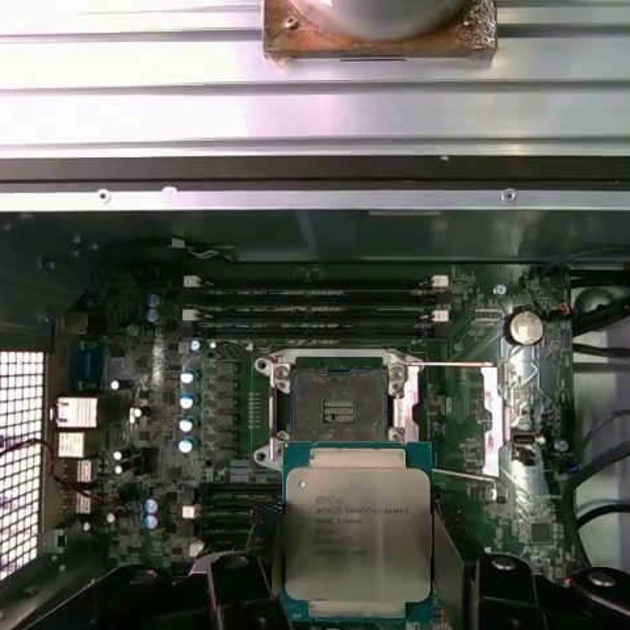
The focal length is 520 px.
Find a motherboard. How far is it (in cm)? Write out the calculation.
Position in the image: (234, 361)
Edge pixels: (119, 415), (572, 423)
Apparent span = √((572 − 119)² + (423 − 415)²) = 453 px
True span ≈ 27.5 cm
Distance = focal length × true span ÷ apparent span = 520 × 27.5 ÷ 453 = 31.6 cm
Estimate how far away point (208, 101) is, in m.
0.347
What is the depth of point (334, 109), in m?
0.345
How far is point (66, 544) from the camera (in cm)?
29.6
